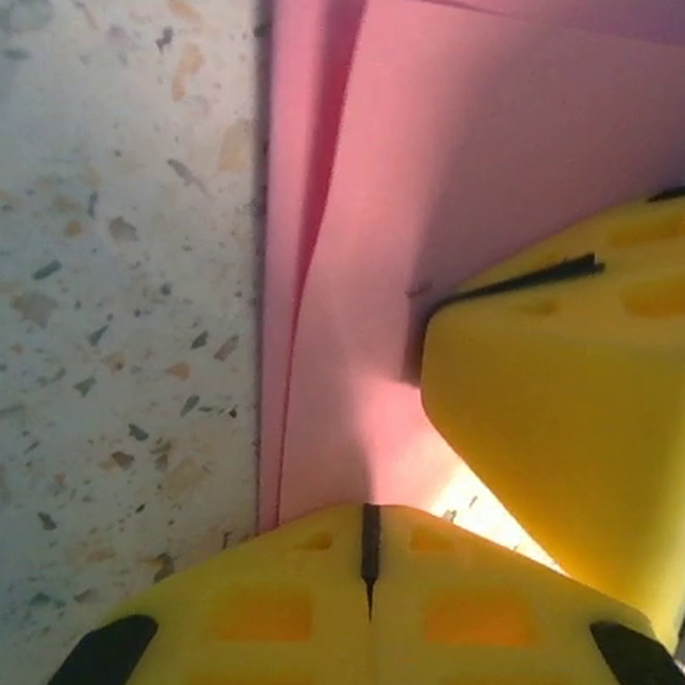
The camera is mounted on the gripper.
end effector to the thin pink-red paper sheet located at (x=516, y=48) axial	2.0 centimetres
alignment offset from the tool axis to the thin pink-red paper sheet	1.7 centimetres to the right, 6.1 centimetres up
